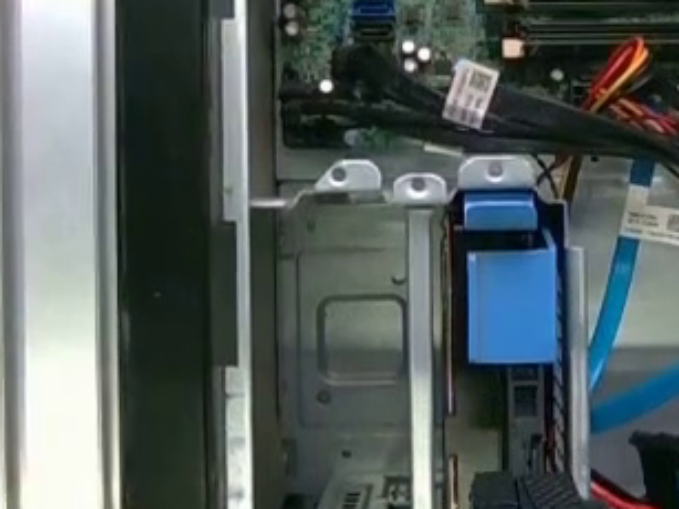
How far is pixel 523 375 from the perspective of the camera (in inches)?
8.17

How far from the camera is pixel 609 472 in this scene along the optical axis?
35.7 centimetres

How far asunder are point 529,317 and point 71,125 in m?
0.241

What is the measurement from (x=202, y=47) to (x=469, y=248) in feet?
0.246

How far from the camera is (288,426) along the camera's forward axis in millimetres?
368

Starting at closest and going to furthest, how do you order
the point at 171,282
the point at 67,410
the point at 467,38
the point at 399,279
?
1. the point at 171,282
2. the point at 467,38
3. the point at 399,279
4. the point at 67,410

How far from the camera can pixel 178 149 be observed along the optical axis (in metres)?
0.191

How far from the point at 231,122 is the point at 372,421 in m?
0.199

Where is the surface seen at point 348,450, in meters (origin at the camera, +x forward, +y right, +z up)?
(0.367, 0.005, -0.079)

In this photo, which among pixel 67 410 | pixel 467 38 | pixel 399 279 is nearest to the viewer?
pixel 467 38

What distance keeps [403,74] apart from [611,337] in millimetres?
113

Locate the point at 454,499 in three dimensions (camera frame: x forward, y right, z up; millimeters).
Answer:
(212, 28, -58)

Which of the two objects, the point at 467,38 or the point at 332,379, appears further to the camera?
the point at 332,379

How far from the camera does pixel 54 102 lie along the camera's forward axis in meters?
0.376

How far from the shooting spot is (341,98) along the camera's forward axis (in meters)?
0.305

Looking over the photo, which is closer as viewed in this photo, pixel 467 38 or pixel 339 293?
pixel 467 38

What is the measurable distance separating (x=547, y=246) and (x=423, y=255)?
0.029 metres

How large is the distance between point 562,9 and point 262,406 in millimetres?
182

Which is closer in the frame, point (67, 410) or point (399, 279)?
point (399, 279)

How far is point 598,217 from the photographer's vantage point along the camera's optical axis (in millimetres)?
345

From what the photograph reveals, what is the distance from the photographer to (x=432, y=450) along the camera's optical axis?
210 mm

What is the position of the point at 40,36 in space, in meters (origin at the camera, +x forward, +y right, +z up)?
(0.374, -0.122, 0.090)

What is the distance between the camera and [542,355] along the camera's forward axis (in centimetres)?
20.3
